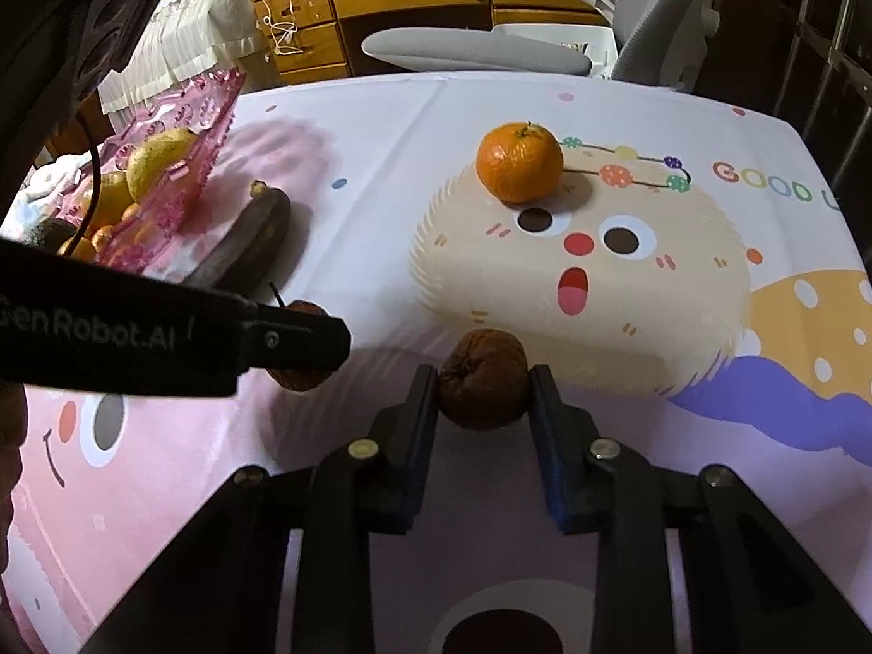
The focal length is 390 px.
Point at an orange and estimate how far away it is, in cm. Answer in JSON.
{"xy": [519, 160], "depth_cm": 17.9}
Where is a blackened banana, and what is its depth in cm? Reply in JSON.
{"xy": [247, 237], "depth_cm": 17.7}
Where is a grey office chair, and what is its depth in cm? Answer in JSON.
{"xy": [480, 49], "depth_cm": 32.1}
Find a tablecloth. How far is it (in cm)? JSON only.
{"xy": [367, 136], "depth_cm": 26.6}
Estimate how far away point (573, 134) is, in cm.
24.2
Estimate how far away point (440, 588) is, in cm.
10.0
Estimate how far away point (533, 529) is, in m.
0.111
